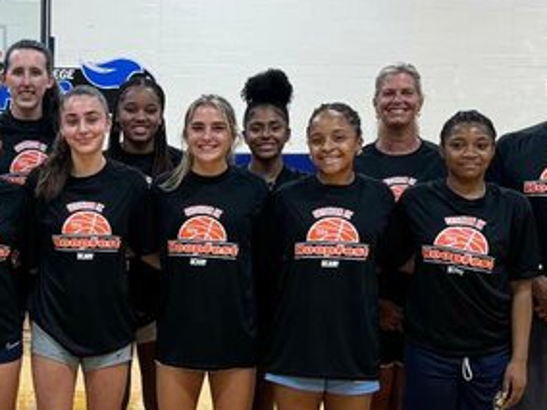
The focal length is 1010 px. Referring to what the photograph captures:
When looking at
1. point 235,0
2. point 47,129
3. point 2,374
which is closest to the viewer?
point 2,374

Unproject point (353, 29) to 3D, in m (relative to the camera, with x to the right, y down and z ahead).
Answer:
(1.17, -2.68, 16.05)

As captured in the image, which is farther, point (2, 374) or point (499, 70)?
point (499, 70)

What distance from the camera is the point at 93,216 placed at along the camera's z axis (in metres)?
3.37

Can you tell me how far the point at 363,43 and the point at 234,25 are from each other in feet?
6.61

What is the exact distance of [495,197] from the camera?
3.57 m

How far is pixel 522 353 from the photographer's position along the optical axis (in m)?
3.58

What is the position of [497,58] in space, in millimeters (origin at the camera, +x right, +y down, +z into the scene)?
(3381, -2243, 16557)

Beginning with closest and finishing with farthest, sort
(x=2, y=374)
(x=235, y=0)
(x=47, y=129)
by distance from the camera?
(x=2, y=374) → (x=47, y=129) → (x=235, y=0)

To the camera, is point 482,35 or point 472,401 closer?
point 472,401

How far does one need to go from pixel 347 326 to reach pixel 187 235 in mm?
603

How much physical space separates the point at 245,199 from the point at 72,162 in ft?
2.01

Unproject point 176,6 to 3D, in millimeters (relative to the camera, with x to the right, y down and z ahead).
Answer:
(-1495, -3006, 15417)

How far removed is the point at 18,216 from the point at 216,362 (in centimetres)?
84

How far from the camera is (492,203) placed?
355 centimetres

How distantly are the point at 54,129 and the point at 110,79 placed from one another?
11189mm

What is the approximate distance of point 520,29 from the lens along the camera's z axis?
16.6 meters

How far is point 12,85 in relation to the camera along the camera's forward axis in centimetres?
392

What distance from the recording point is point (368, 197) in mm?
3512

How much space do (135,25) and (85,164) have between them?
40.2 ft

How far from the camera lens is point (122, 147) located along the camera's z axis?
4.01 metres

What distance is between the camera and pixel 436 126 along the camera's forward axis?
1623 centimetres

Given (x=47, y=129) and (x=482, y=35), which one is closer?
(x=47, y=129)
